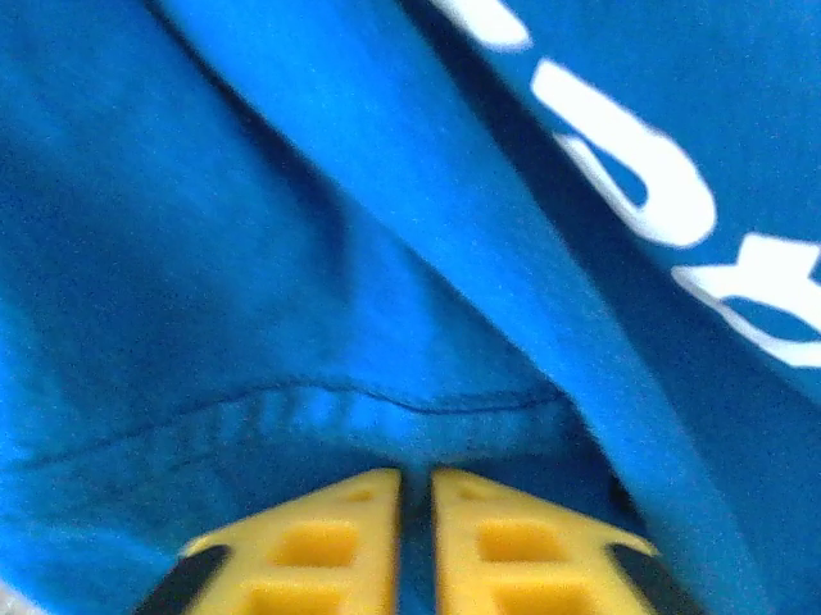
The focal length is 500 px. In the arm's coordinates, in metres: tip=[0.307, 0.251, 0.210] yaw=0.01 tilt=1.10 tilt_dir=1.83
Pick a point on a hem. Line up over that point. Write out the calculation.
Hem: at (386, 408)
Where the gripper would land: (417, 491)
Offset right in the image: about 0.002 m
Offset up in the image: about 0.011 m
Image right, in the arm's axes = (cos(yaw), sin(yaw)) = (cos(0.01), sin(0.01)) = (1.000, 0.010)
Image up, in the arm's axes = (-sin(yaw), cos(yaw)) = (-0.010, 1.000)
Move = offset right * image right + offset up * image up = 0.002 * (1.000, 0.010) + 0.011 * (-0.010, 1.000) = (0.002, 0.011) m
Target = tip + move = (0.307, 0.251) + (0.002, 0.011) = (0.309, 0.262) m
Length of the move = sqrt(0.002^2 + 0.011^2) = 0.011 m
Lined up already (within 0.02 m)? 0.011 < 0.02, so yes
